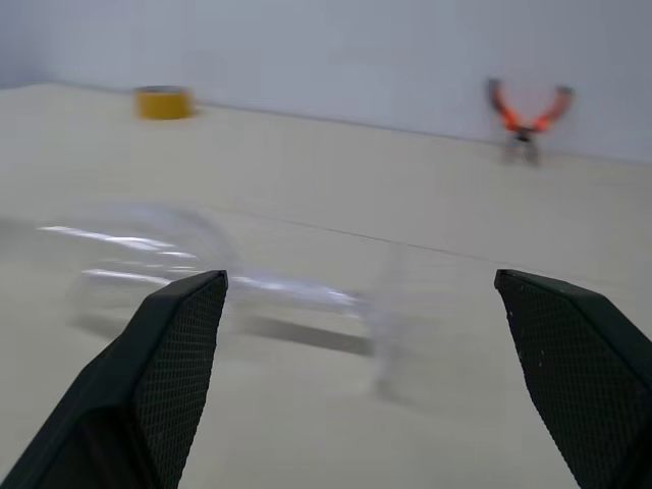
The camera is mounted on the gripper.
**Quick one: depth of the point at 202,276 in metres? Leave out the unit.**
0.096

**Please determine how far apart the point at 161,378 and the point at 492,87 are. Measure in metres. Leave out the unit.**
0.706

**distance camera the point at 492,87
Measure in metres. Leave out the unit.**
0.640

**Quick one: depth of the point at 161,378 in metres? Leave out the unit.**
0.064

